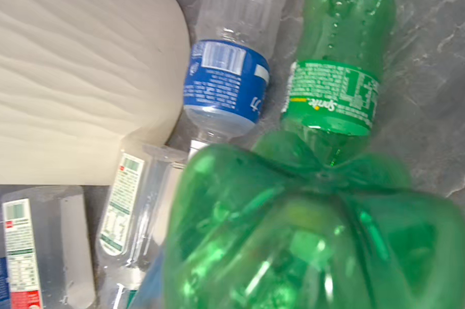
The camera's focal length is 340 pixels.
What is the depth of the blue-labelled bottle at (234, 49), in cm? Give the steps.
Actual size ≈ 5.5 cm
Opposite edges: (196, 42), (269, 56)
Apparent size = √((269 - 196)² + (56 - 42)²) = 74 px
Depth = focal length · actual size / apparent size = 340 · 5.5 / 74 = 25.3 cm
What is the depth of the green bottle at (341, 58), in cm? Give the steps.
Actual size ≈ 5.4 cm
Opposite edges: (297, 50), (382, 67)
Apparent size = √((382 - 297)² + (67 - 50)²) = 87 px
Depth = focal length · actual size / apparent size = 340 · 5.4 / 87 = 21.1 cm
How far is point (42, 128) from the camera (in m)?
0.239
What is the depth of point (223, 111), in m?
0.247
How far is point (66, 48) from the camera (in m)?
0.226
